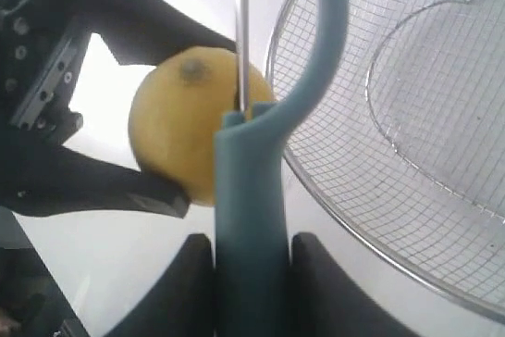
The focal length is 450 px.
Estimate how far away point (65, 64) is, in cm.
20.1
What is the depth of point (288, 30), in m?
0.362
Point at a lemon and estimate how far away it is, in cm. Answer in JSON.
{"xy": [180, 103], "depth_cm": 14.6}
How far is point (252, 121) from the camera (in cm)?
10.8
